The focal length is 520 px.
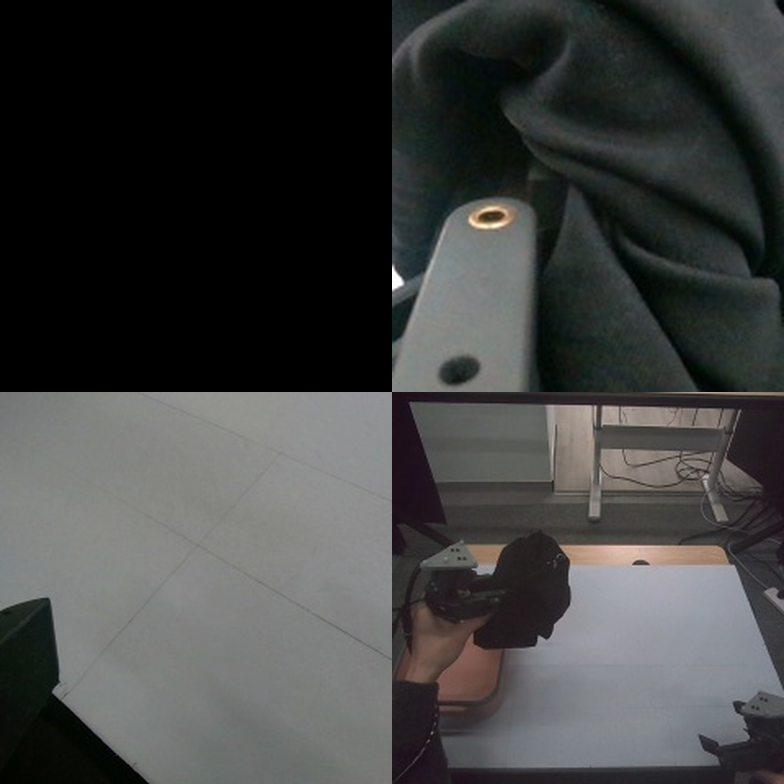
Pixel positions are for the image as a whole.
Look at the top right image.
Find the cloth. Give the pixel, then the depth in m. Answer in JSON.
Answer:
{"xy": [614, 128], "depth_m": 0.080}

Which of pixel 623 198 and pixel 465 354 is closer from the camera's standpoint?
pixel 465 354

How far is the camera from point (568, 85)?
0.258 feet

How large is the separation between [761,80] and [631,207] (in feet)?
0.093

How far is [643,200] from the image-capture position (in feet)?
0.254

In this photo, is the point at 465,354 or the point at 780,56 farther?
the point at 780,56

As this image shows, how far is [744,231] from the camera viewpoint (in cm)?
7.9

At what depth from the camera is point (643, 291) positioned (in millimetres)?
77

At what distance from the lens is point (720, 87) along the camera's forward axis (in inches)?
3.04

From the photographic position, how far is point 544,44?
8.0 centimetres

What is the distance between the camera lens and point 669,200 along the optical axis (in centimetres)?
7.8

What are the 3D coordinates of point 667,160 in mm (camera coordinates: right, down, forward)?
(12, -5, 78)

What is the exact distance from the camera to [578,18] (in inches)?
3.02

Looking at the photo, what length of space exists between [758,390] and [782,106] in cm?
4.3

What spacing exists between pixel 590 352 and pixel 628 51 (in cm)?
4.3

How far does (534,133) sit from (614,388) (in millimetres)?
39

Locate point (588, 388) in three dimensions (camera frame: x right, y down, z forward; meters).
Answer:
(0.000, 0.025, 0.069)
